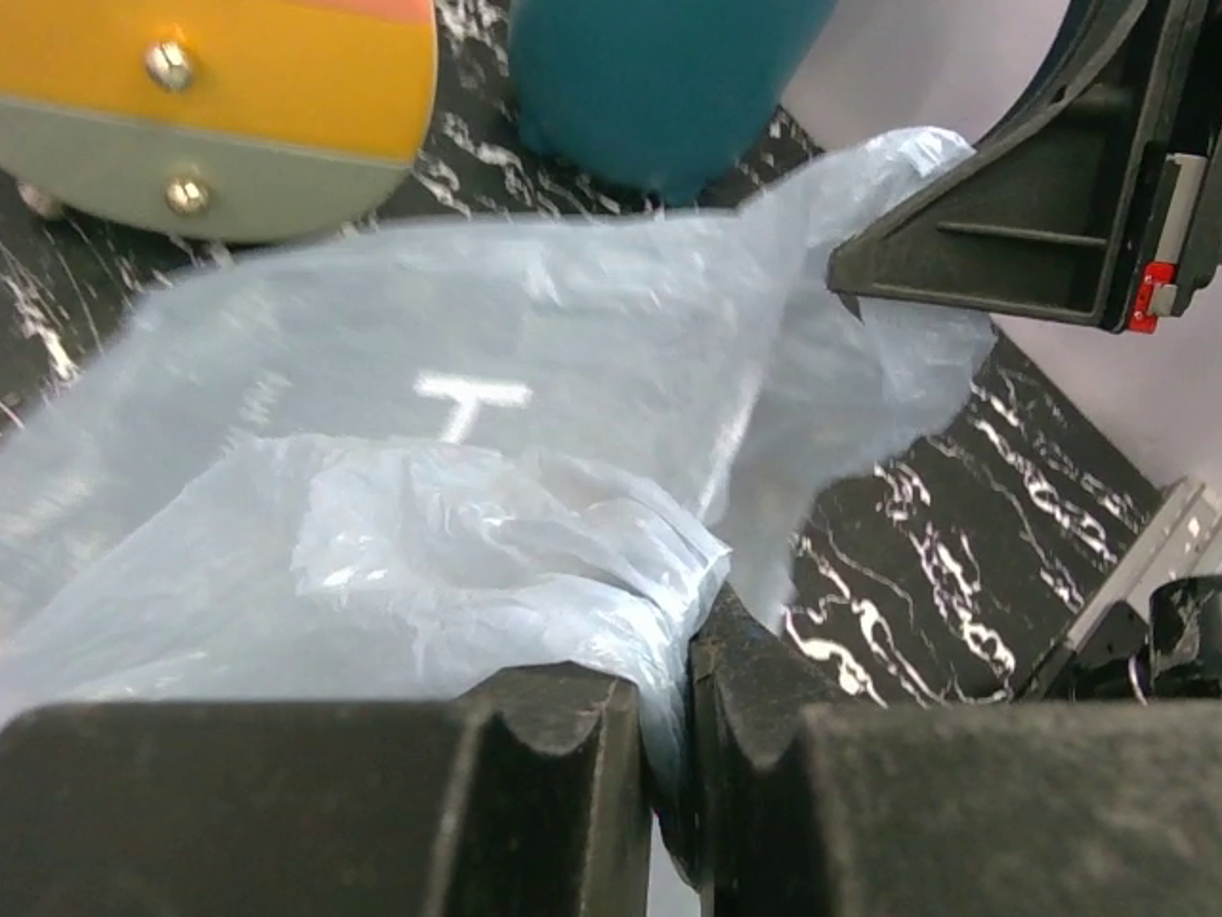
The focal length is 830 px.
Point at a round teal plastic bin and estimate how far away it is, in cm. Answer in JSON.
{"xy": [648, 77], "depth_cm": 54.6}
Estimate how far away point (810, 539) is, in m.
0.539
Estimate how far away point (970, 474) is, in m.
0.627
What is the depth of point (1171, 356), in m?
0.678
